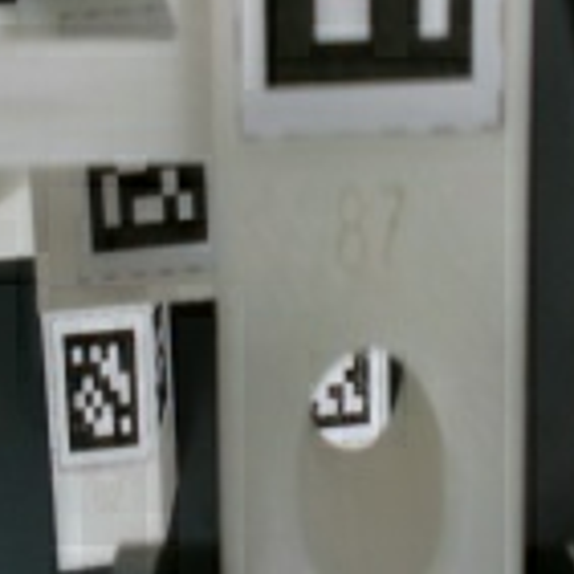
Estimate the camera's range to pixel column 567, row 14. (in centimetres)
That's 19.9 cm.

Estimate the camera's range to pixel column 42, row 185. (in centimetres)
That's 11.3 cm.

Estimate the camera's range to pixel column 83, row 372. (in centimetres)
That's 18.8 cm.

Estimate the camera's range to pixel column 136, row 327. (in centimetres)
That's 18.7 cm.

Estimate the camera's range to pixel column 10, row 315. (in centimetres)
That's 21.7 cm.

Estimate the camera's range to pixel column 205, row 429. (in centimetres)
That's 22.2 cm.

